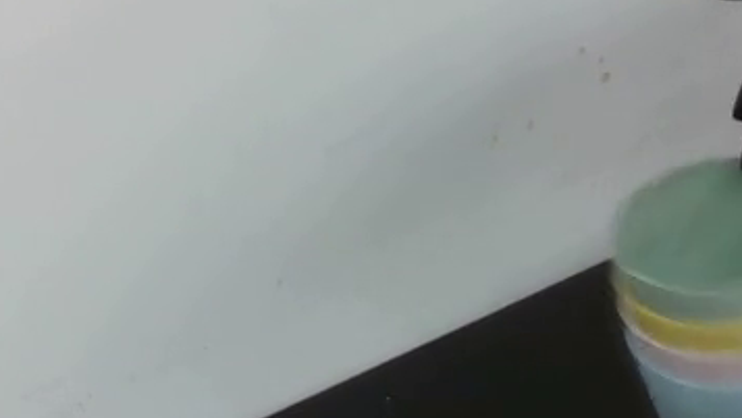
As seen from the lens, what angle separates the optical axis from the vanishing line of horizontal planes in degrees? 33
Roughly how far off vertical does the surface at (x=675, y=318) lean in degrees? 5
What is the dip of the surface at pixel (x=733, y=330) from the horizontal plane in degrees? 86
